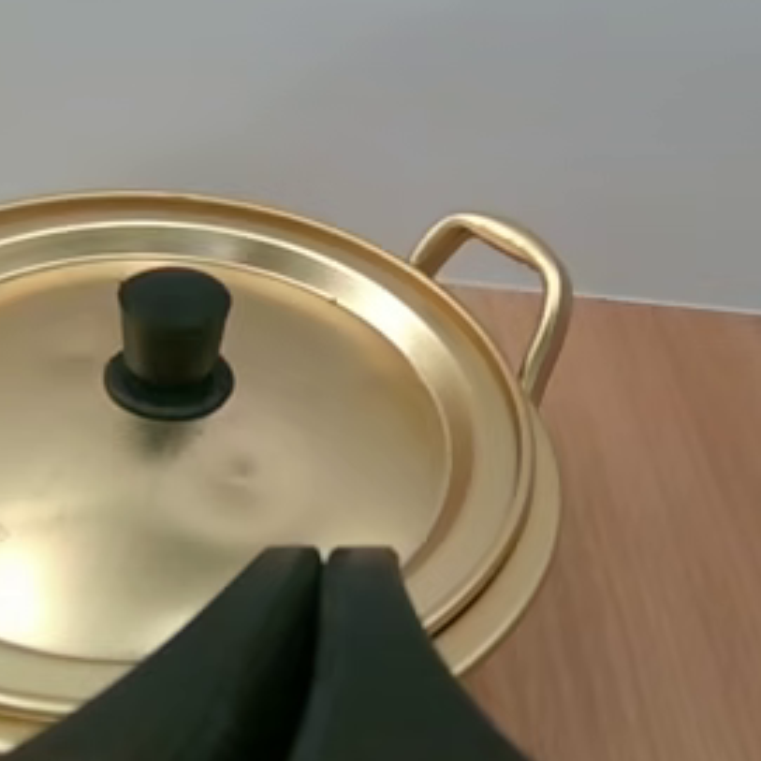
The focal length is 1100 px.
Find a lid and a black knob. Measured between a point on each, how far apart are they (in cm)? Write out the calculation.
Lid: pixel (29, 428), depth ≈ 21.9 cm
Black knob: pixel (167, 374), depth ≈ 22.4 cm
Difference across the image ≈ 2.9 cm
Depth difference = 22.4 - 21.9 = 0.5 cm
Straight-line distance = sqrt(difference across the image^2 + depth difference^2) = sqrt(2.9^2 + 0.5^2) = 2.9 cm
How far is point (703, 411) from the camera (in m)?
0.393
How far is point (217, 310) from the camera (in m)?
0.223
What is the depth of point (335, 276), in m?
0.285
